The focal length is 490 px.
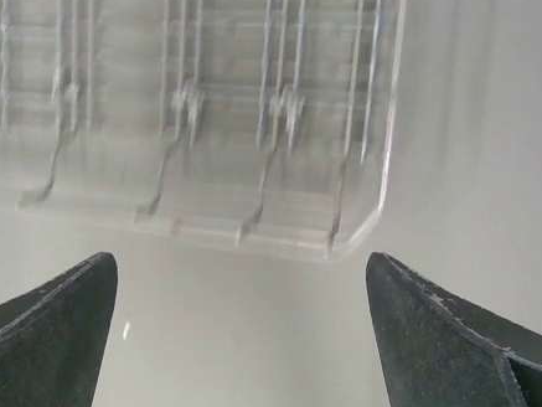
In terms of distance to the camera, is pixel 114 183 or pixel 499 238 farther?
pixel 114 183

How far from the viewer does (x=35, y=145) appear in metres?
0.447

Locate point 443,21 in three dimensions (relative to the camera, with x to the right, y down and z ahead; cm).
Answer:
(12.6, -13.3, 35.7)

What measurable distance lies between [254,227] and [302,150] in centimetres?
7.8

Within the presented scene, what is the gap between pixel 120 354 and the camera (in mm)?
468

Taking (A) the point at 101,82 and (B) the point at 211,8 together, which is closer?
(B) the point at 211,8

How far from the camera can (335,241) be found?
403 millimetres

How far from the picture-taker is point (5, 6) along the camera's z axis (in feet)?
1.400

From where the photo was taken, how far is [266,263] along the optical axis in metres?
0.420

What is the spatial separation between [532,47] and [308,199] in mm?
197

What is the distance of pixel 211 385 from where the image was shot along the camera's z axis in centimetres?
45.1

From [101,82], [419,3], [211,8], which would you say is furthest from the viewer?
[101,82]

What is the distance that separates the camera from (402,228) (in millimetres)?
390

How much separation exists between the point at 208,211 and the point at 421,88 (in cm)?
19.9

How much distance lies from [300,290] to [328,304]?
1.00 inches

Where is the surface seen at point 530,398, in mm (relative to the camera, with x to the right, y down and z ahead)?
(34, 26, 66)

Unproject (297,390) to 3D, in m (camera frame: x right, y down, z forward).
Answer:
(0.023, 0.165, 0.434)

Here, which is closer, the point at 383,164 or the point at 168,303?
the point at 383,164

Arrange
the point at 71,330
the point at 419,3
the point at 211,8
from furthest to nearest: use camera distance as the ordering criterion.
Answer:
the point at 211,8, the point at 419,3, the point at 71,330

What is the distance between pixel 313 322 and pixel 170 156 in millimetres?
188

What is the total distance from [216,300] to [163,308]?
5.4 centimetres

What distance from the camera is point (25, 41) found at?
43.0 cm

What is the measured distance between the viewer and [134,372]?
1.534ft
